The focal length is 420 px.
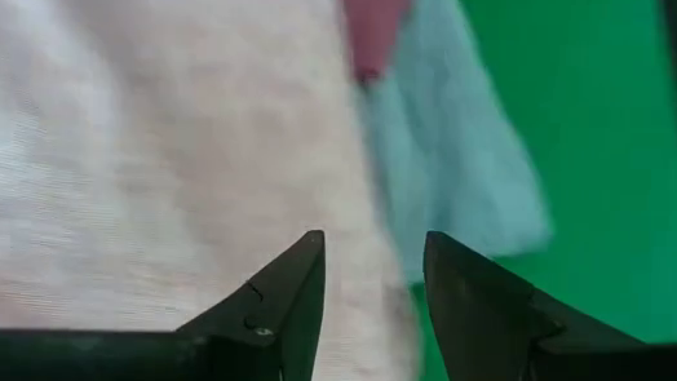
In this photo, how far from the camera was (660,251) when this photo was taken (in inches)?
8.99

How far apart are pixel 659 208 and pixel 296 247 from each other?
238 mm

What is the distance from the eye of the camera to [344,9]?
21.6 centimetres

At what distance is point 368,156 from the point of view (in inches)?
7.91

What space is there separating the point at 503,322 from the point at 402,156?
0.142 meters

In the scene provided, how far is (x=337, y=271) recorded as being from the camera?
0.182 m

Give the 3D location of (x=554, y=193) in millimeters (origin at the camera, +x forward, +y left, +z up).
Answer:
(243, -124, -1)

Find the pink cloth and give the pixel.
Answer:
(101, 136)

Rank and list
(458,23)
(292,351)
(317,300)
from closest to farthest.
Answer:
(292,351) < (317,300) < (458,23)

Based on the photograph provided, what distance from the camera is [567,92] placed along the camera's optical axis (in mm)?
272

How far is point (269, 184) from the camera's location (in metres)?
0.186

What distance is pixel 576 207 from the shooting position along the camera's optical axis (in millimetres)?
239

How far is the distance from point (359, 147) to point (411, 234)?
0.046 m

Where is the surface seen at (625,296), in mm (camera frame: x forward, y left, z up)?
(218, -147, -54)

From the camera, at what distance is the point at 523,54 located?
0.938 feet

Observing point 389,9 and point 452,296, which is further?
point 389,9

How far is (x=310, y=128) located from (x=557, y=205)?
0.488 ft
